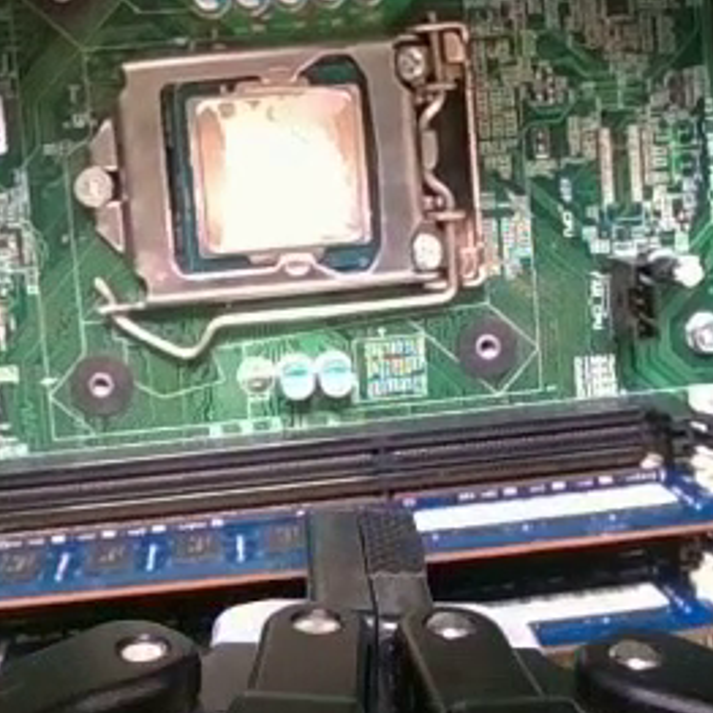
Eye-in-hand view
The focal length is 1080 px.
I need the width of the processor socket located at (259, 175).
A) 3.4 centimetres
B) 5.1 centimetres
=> B
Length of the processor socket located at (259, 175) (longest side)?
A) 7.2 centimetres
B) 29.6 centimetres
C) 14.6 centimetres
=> A
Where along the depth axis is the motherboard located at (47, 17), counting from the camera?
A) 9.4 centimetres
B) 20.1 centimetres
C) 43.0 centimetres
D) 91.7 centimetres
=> B
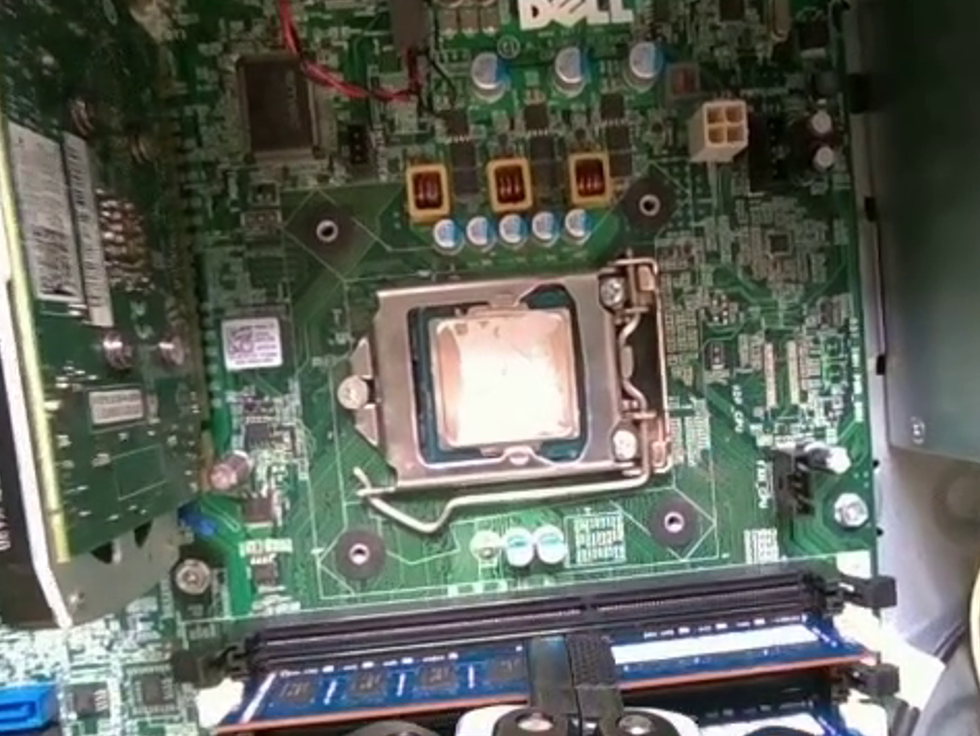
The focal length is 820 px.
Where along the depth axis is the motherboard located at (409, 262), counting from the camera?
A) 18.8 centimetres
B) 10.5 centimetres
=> A
